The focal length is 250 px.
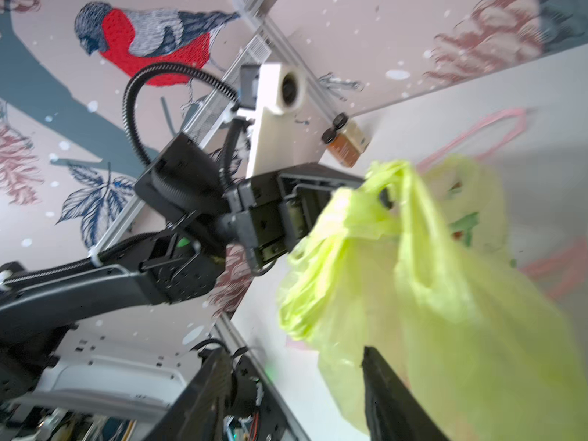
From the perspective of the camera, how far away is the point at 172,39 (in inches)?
24.81

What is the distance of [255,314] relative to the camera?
0.64 meters

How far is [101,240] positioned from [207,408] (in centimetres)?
65.9

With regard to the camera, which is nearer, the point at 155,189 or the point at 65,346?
the point at 155,189

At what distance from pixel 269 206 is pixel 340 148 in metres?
0.50

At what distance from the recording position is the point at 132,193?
0.62 metres

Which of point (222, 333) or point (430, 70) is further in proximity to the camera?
point (222, 333)

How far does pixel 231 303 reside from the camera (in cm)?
79.2

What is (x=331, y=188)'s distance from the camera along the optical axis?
169mm

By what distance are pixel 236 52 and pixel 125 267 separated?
683 millimetres

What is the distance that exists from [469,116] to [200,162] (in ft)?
1.69

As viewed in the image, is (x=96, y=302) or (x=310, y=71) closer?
(x=96, y=302)

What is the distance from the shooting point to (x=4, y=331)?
25.1cm

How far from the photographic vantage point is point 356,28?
0.63m

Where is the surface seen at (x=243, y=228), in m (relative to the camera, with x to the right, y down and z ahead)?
(-0.038, 0.005, 0.184)

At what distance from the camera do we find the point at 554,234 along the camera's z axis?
0.989ft

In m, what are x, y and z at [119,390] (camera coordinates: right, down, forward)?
(-0.238, 0.215, 0.336)

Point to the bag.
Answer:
(473, 305)
